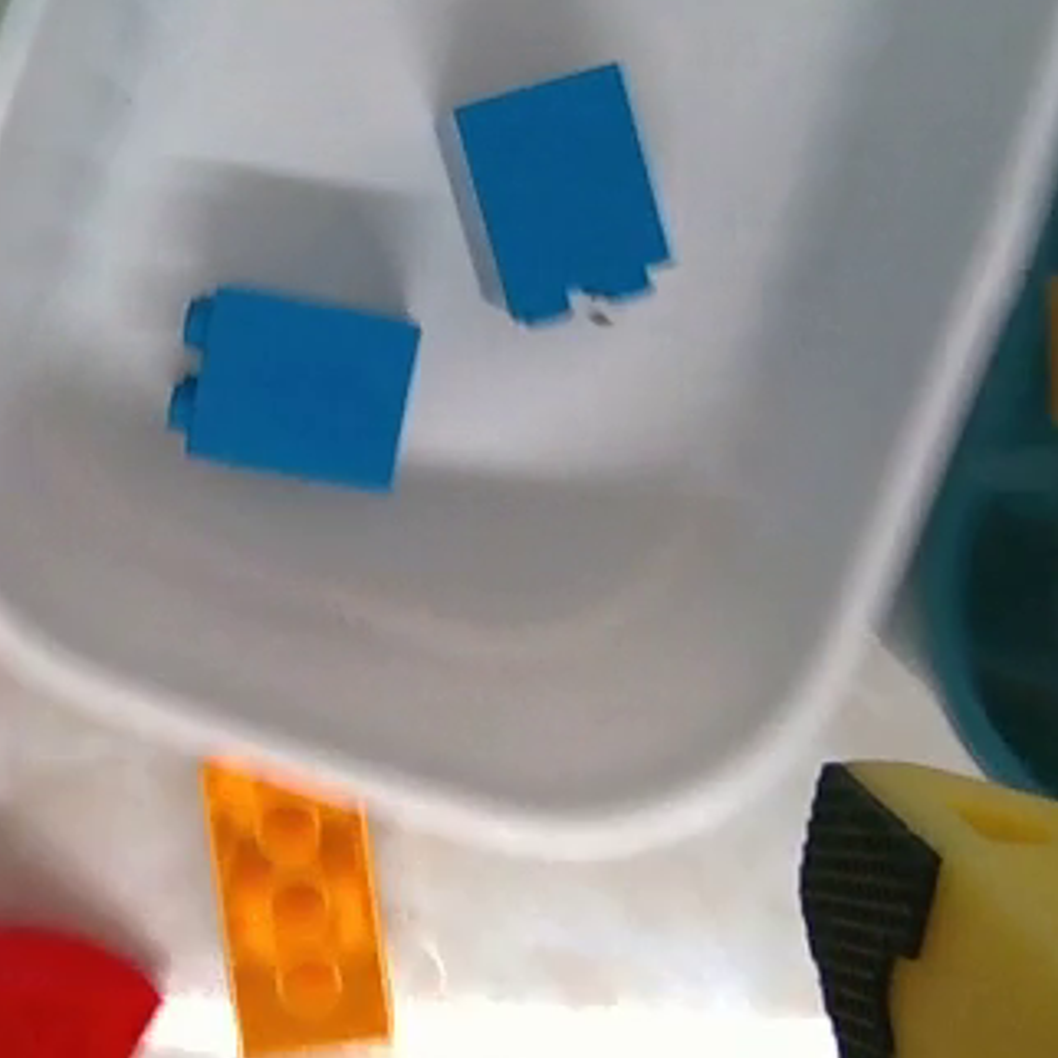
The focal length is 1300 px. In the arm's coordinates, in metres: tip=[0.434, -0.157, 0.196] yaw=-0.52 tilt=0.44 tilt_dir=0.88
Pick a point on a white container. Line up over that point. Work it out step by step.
White container: at (862, 537)
Where the gripper would land: (287, 495)
Offset right in the picture ~ 0.093 m
Offset up in the picture ~ 0.000 m
Picture right, in the arm's axes = (cos(yaw), sin(yaw)) = (cos(-0.52), sin(-0.52)) = (0.868, -0.497)
Picture up, in the arm's axes = (-sin(yaw), cos(yaw)) = (0.497, 0.868)
Move = offset right * picture right + offset up * picture up = 0.093 * (0.868, -0.497) + 0.000 * (0.497, 0.868) = (0.081, -0.046) m
Target = tip + move = (0.434, -0.157) + (0.081, -0.046) = (0.515, -0.203) m
Distance to move = sqrt(0.081**2 + (-0.046)**2) = 0.093 m
Lined up before moving (within 0.02 m)? 0.093 >= 0.02, so no
